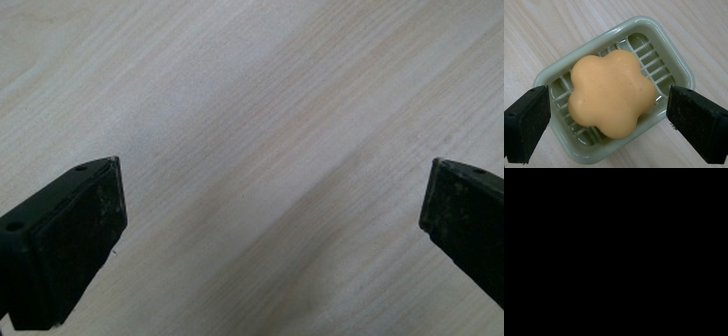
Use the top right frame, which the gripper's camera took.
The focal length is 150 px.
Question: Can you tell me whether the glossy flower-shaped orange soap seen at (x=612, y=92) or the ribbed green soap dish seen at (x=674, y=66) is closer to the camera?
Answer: The glossy flower-shaped orange soap

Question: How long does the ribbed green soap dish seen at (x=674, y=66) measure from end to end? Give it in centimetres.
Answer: Approximately 12.3 centimeters

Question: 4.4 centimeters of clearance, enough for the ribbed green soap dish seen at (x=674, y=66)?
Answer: Nope

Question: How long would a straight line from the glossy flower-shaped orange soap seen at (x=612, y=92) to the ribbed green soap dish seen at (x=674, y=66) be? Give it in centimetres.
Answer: Approximately 6.9 centimeters

